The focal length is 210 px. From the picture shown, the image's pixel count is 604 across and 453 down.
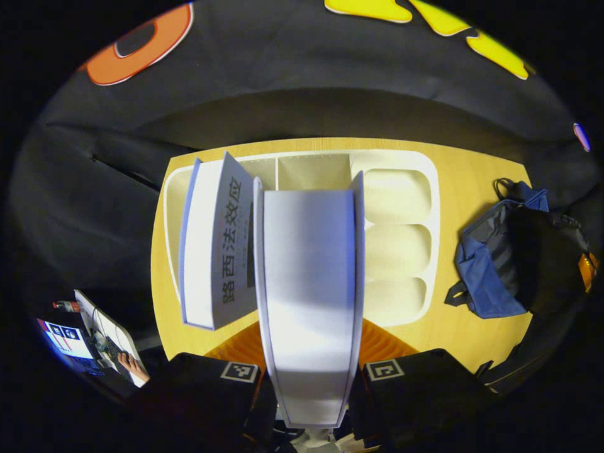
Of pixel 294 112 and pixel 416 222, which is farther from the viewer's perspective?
pixel 294 112

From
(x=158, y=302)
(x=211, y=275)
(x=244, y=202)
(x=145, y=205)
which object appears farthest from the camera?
(x=145, y=205)

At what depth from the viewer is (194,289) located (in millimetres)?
127

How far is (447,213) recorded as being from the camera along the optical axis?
1.138ft

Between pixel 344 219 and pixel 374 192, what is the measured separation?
0.439 feet

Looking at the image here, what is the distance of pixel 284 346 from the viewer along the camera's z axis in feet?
0.27

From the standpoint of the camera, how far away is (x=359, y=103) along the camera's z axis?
0.26 metres

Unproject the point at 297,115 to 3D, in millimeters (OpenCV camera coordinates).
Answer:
(-11, -227, 307)

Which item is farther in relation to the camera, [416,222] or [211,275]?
[416,222]

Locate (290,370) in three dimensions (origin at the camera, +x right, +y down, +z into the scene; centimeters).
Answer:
(-0.7, 8.6, 7.9)

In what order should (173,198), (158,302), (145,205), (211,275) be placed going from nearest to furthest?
(211,275), (173,198), (158,302), (145,205)

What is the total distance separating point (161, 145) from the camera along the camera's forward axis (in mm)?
384

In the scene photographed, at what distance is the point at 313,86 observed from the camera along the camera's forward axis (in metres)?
0.23

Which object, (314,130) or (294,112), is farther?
(314,130)

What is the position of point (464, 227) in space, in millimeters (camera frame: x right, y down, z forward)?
(360, 1, 336)

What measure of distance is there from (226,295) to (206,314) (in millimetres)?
26

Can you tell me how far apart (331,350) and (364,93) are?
0.35 metres

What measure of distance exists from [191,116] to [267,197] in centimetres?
35.7

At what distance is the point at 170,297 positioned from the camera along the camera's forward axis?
1.196ft

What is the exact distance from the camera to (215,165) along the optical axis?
0.15m

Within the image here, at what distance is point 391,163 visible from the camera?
18.6 cm

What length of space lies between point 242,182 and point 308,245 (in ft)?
0.42

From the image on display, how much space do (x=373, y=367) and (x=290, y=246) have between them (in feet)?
0.25
